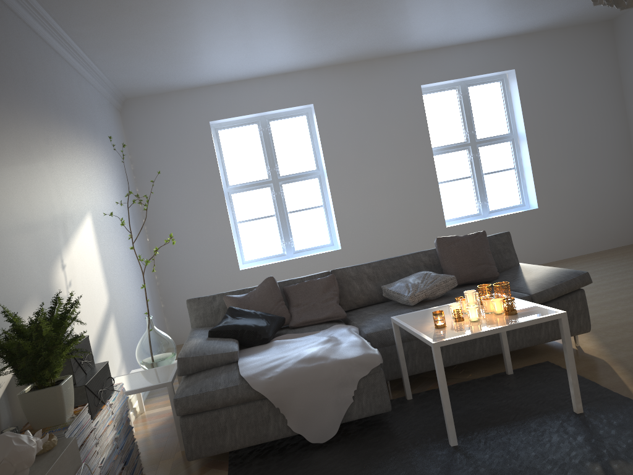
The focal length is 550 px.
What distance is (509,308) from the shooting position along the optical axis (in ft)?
9.15

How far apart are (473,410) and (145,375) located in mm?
1945

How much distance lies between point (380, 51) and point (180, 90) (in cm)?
227

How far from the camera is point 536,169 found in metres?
6.73

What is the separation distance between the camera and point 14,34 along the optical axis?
124 inches

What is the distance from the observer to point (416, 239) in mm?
6552

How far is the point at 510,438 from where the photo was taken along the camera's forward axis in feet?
8.29

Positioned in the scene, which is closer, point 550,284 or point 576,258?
point 550,284

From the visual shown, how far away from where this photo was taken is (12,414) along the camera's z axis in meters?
2.20

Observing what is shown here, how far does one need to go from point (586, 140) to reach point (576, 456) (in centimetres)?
553

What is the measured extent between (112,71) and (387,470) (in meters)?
4.21

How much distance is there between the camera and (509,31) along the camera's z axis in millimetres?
6334

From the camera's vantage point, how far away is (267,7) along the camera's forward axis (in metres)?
4.18

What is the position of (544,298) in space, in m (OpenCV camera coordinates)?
(1.44, 0.33, 3.44)

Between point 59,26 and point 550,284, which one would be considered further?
point 59,26

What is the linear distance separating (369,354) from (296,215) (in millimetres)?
3889

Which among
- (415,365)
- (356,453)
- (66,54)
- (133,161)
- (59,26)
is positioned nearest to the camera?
(356,453)

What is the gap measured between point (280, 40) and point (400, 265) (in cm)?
242

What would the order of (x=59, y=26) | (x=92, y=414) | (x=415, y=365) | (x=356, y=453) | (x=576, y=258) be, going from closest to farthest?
(x=92, y=414) < (x=356, y=453) < (x=415, y=365) < (x=59, y=26) < (x=576, y=258)

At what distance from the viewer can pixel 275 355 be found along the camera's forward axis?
3.06 meters

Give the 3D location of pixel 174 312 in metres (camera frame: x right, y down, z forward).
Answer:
(-1.60, 0.75, 6.20)

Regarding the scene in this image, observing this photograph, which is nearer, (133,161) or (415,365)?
(415,365)

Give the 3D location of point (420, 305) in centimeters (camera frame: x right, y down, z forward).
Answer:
(70, 40, 368)
